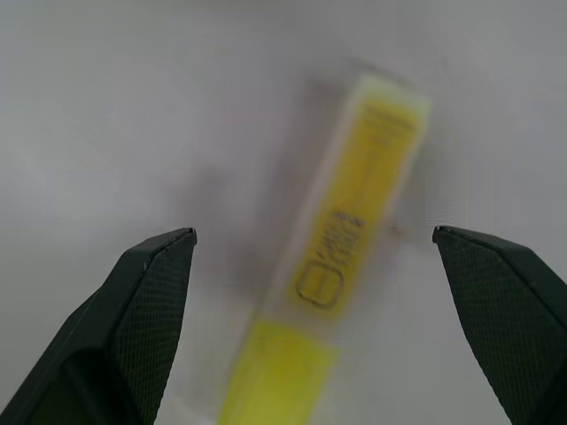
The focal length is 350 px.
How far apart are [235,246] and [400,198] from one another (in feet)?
0.175

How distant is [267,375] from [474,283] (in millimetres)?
65

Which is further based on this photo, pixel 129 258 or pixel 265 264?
pixel 265 264

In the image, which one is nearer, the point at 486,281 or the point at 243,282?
the point at 486,281

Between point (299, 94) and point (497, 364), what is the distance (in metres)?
0.089

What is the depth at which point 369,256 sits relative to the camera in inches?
4.19

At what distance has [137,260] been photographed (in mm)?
72

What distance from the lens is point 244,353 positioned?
10.9 centimetres

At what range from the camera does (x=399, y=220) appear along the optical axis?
10.6 cm

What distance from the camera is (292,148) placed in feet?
0.368

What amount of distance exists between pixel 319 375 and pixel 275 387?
1.4 centimetres

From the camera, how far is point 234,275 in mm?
111

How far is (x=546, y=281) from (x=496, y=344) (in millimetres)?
17

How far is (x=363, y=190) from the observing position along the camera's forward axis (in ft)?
0.354

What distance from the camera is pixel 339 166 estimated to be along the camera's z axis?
10.9 centimetres

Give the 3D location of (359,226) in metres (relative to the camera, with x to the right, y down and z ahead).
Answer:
(0.024, 0.004, 0.107)

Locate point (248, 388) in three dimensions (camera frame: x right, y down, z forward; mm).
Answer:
(-10, 54, 107)

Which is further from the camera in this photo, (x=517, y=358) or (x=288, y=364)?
(x=288, y=364)

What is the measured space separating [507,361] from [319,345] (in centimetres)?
5.2

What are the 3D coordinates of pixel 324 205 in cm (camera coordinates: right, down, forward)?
(1.4, -0.2, 10.9)

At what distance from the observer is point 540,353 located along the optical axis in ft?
0.203
